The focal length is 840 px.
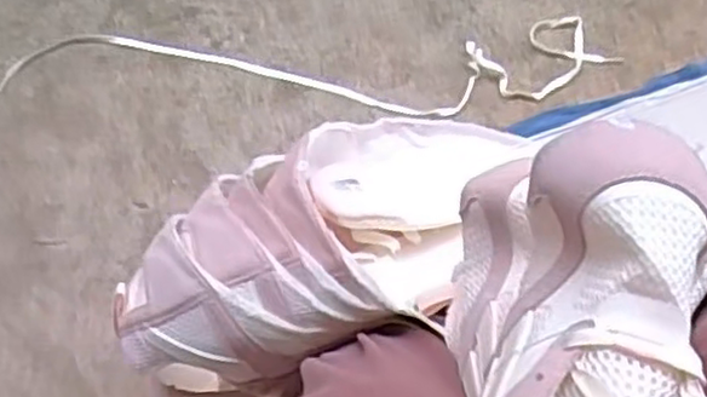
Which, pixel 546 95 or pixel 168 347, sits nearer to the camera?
pixel 168 347

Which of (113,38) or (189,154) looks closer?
(189,154)

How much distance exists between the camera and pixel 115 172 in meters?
0.909

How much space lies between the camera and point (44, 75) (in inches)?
38.99

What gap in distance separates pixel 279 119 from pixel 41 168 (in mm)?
266

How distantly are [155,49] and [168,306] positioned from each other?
563mm

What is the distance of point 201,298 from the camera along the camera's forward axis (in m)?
0.493

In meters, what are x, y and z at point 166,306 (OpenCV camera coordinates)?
(-0.111, 0.064, 0.500)

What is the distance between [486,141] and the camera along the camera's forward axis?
0.632 metres

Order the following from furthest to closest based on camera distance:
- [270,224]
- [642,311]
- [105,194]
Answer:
[105,194]
[270,224]
[642,311]

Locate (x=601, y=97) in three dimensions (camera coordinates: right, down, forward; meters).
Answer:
(0.267, -0.109, 0.898)

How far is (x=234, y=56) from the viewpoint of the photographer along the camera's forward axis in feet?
3.208

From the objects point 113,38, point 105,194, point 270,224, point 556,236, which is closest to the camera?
point 556,236

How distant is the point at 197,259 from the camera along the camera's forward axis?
0.506m

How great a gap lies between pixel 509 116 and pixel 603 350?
2.061 ft

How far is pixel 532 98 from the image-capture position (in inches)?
35.74

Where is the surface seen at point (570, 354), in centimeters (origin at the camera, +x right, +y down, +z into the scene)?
(7.8, 5.6, 30.3)

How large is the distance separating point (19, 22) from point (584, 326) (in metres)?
0.930

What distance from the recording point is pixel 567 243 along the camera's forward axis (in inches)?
13.34

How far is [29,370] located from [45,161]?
24.1cm

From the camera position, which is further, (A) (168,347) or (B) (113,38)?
(B) (113,38)

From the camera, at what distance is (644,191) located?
1.003 feet

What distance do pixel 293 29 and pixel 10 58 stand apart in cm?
34.7
